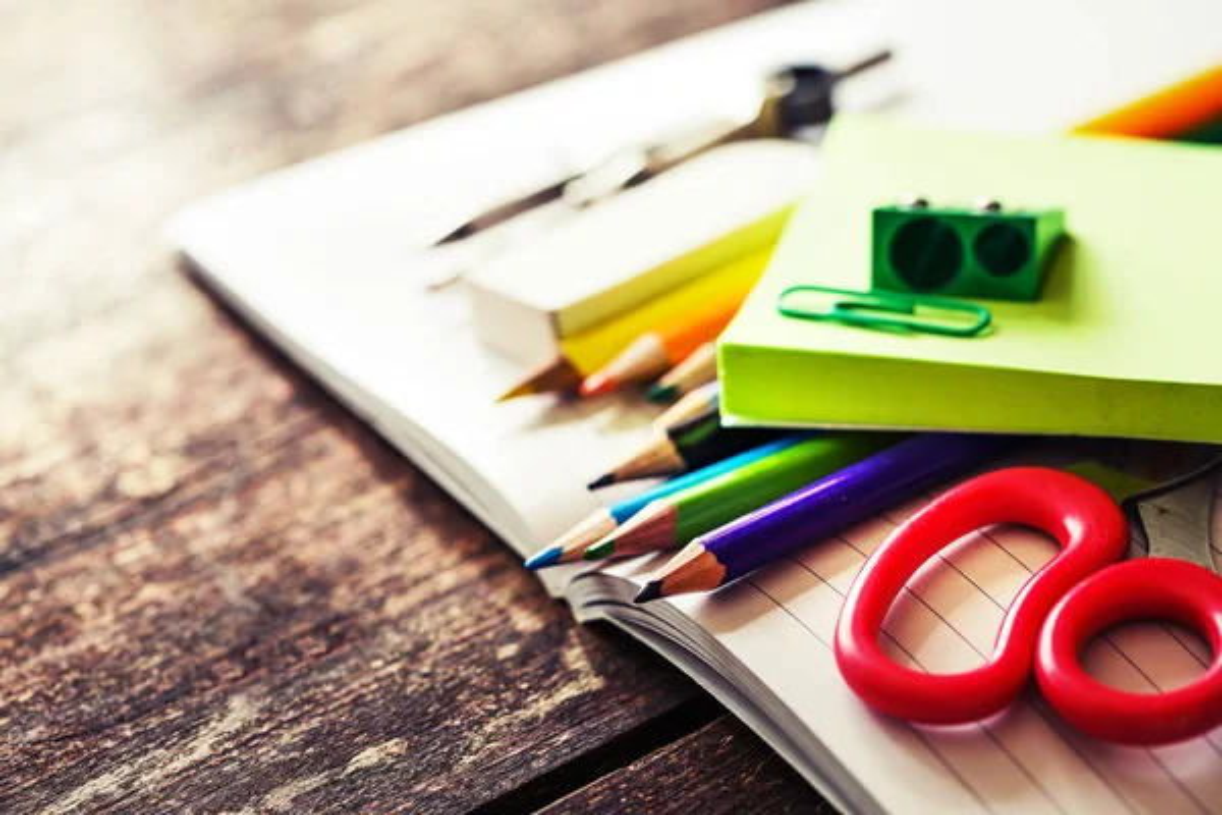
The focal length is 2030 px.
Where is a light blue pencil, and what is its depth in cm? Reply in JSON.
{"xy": [640, 502], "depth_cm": 28.8}
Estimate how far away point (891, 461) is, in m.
0.29
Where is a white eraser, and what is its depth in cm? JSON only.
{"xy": [638, 245], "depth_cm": 34.1}
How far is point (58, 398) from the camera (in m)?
0.37
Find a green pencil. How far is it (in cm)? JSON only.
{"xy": [734, 494], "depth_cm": 28.5}
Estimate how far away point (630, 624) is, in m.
0.29
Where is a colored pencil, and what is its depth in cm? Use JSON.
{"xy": [819, 512], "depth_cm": 28.2}
